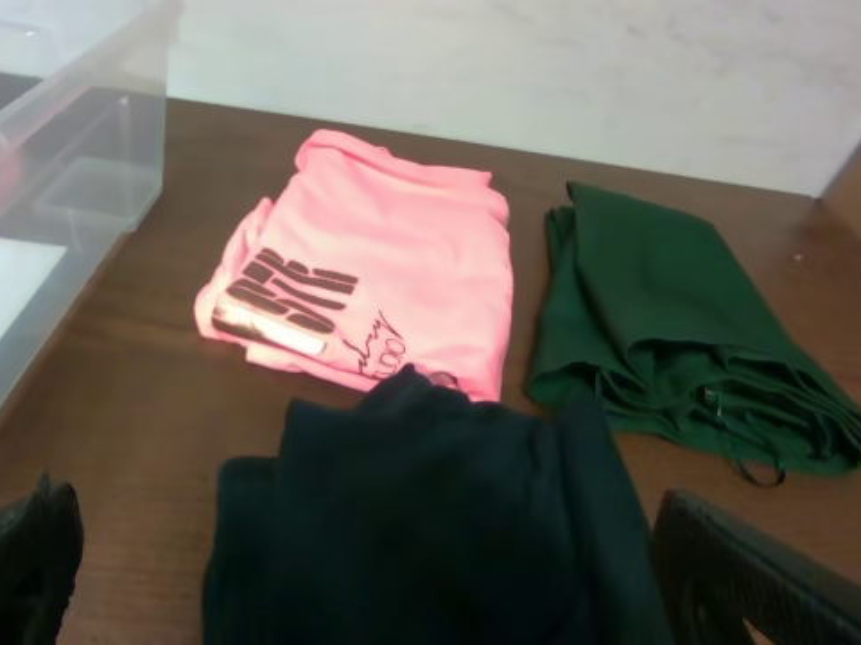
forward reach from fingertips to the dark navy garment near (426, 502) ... 4.8 in
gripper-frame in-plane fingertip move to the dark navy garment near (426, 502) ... 1.0 in to the right; 4.0 in down
